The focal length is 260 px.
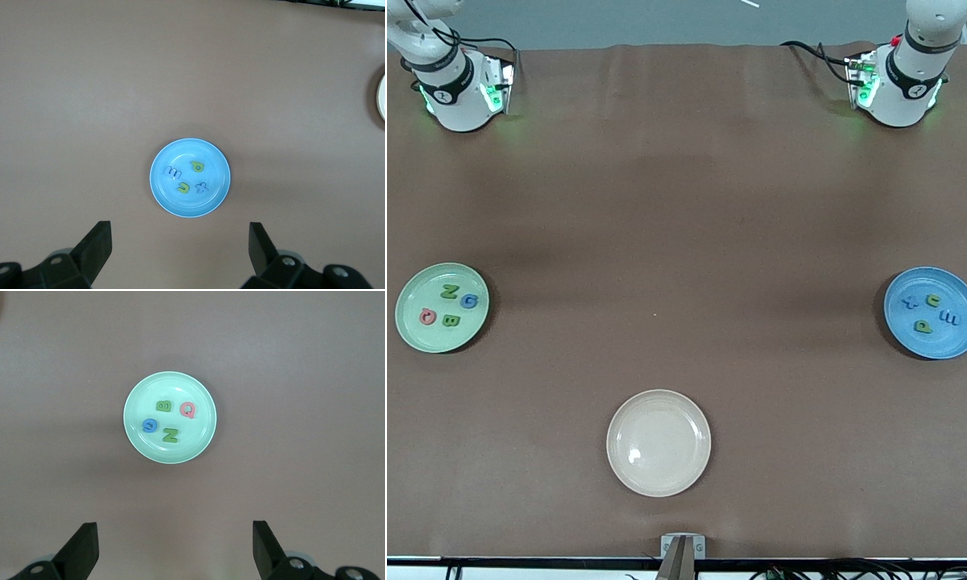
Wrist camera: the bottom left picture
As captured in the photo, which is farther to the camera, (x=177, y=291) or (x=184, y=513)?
(x=184, y=513)

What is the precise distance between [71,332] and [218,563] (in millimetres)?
633

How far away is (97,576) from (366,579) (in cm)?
71.9

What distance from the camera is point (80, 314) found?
1.781 ft

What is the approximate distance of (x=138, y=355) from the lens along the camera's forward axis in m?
0.557

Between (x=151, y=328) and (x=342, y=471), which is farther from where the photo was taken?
(x=342, y=471)

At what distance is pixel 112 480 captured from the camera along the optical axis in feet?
2.015

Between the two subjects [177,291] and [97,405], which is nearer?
[177,291]

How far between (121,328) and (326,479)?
56.7 cm

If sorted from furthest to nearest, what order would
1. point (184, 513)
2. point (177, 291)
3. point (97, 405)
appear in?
point (184, 513)
point (97, 405)
point (177, 291)

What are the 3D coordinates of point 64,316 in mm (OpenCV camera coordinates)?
(-271, -251, 544)

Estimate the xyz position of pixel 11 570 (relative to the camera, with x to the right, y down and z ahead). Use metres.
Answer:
(-0.462, 0.343, 0.669)

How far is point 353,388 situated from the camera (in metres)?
0.561

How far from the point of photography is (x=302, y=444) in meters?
0.589

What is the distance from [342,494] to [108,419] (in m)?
0.567

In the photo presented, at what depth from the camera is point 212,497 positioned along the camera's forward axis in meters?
0.618

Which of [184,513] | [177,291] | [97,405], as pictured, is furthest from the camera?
[184,513]

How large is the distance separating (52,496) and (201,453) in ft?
1.227

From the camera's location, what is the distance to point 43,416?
1.928 feet

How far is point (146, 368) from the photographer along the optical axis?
56.3 centimetres

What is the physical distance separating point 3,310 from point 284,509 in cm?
76.1

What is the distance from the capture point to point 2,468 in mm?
615

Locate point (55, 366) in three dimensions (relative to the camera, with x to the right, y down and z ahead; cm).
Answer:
(-29.8, -15.0, 56.5)
